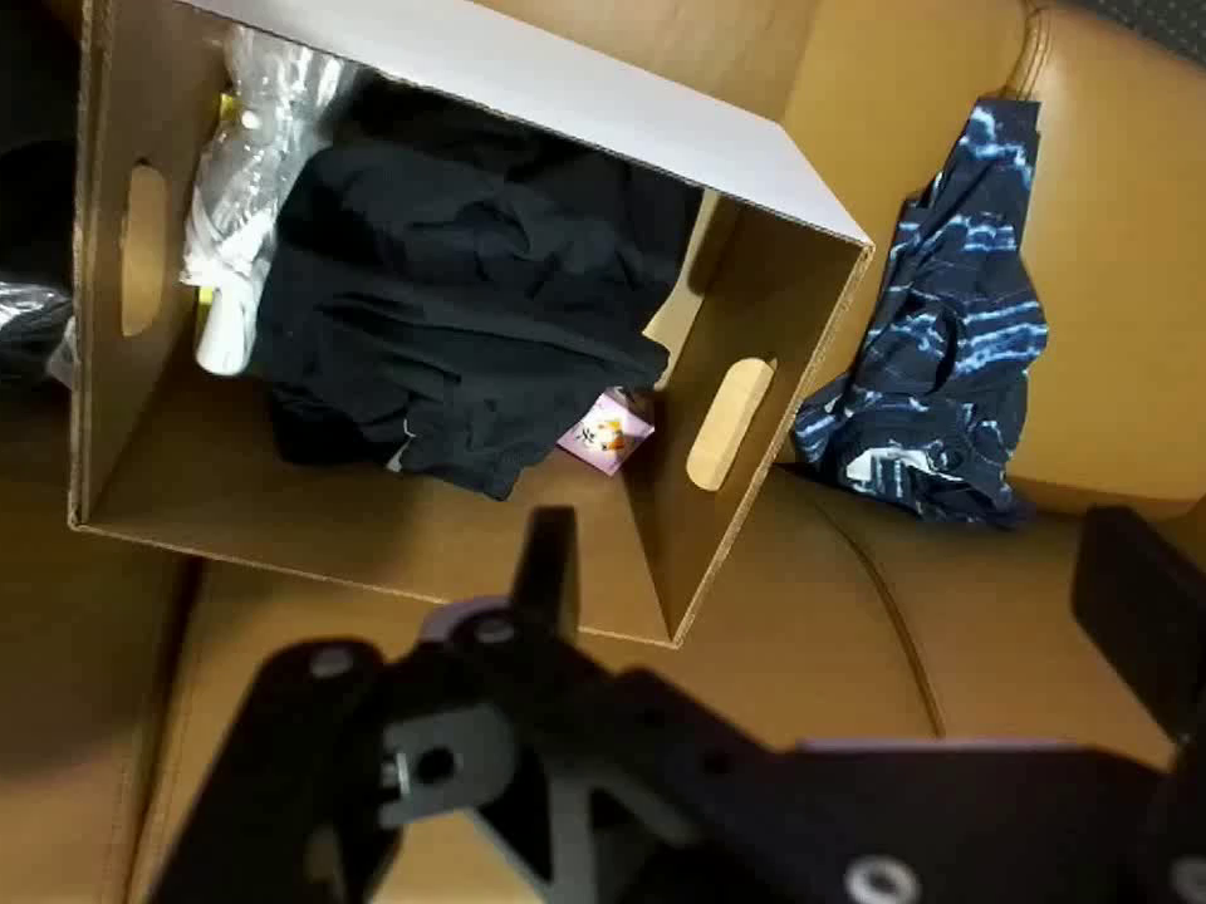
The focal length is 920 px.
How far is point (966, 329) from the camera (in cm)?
85.0
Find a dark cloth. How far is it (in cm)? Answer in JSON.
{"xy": [908, 428], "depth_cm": 89.4}
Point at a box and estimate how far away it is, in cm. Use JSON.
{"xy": [187, 487], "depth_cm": 60.5}
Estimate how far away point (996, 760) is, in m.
0.096
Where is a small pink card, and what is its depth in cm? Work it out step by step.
Pixel: (612, 431)
Endpoints: (583, 460), (631, 408)
Apparent size = √((631 − 583)² + (460 − 408)²) = 71 px
Physical size ≈ 5.8 cm
Distance = focal length × physical size / apparent size = 920 × 5.8 / 71 = 75.2 cm
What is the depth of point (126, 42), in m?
0.435
